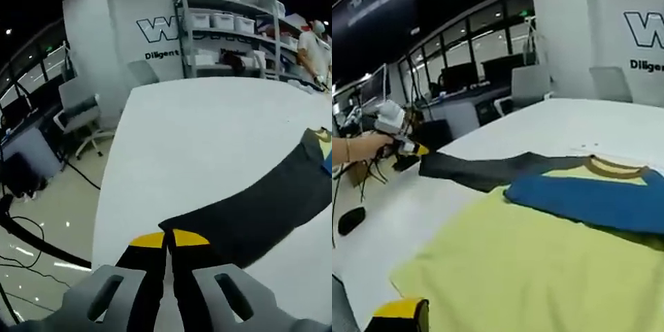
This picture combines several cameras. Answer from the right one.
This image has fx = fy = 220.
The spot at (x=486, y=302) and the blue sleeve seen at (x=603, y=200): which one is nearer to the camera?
The spot at (x=486, y=302) is nearer.
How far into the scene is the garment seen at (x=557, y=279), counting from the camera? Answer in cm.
About 21.2 cm from the camera.
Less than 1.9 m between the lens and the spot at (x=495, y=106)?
no
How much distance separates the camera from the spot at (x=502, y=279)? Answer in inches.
The camera is 9.2 in from the spot at (x=502, y=279).
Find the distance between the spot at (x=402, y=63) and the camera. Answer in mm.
It's 5810 mm away.
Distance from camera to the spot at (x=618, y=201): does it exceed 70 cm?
no
